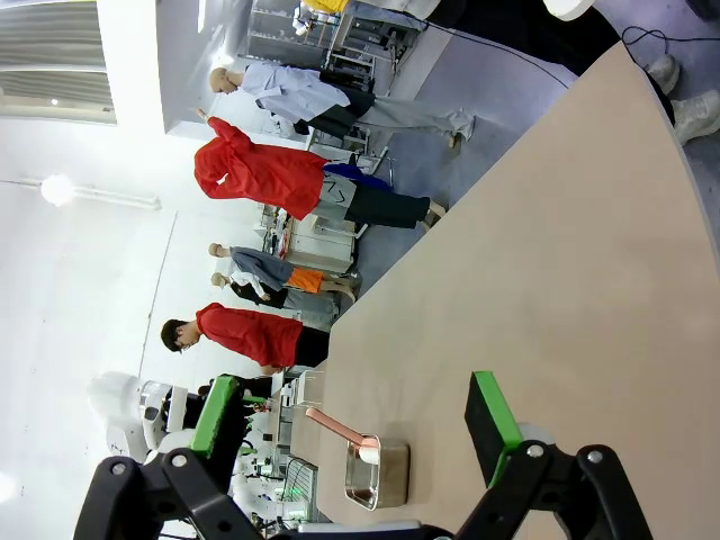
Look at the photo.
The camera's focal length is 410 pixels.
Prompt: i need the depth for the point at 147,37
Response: Around 2.692 m.

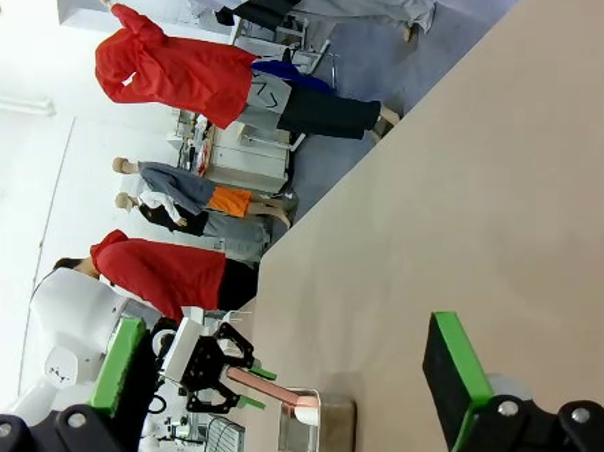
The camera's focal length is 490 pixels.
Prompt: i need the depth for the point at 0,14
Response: Around 3.485 m.

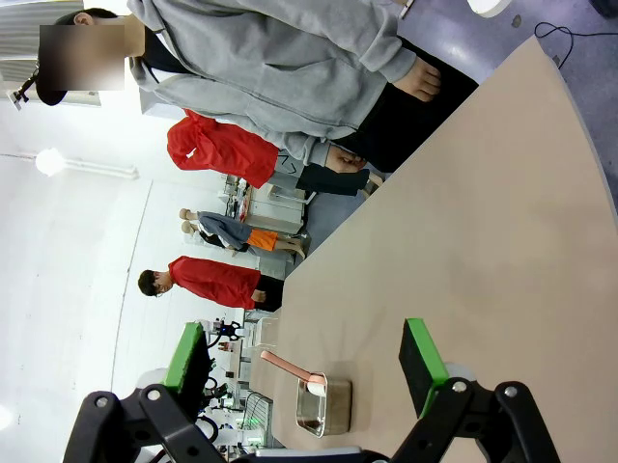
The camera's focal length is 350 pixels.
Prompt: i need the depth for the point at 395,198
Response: Around 0.606 m.

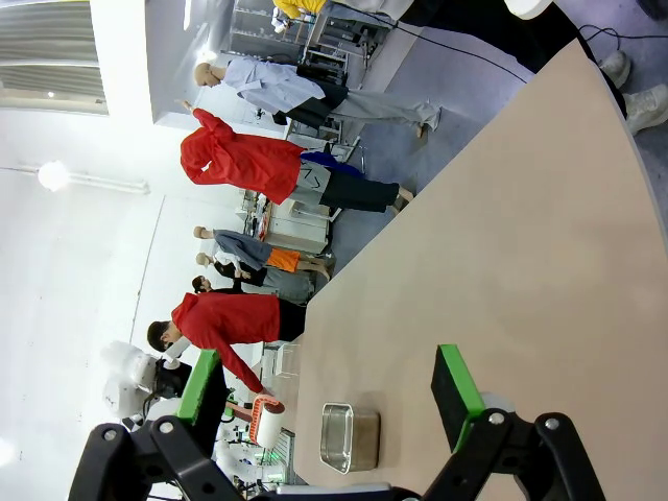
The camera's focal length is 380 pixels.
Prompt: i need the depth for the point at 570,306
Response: Around 0.297 m.

